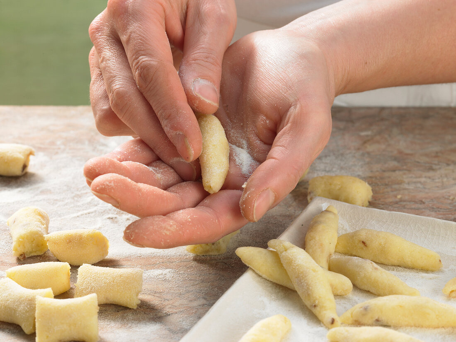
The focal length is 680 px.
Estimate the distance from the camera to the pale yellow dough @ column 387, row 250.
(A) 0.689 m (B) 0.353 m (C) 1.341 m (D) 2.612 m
(B) 0.353 m
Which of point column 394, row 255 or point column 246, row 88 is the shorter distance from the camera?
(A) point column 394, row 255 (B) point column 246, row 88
(A) point column 394, row 255
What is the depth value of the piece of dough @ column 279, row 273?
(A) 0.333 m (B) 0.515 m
(A) 0.333 m
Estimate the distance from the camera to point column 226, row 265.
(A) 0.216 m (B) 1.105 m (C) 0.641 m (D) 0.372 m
(D) 0.372 m
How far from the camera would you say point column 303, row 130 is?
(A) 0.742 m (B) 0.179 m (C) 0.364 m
(C) 0.364 m
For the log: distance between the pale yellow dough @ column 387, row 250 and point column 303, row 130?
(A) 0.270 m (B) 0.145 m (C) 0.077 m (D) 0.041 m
(C) 0.077 m
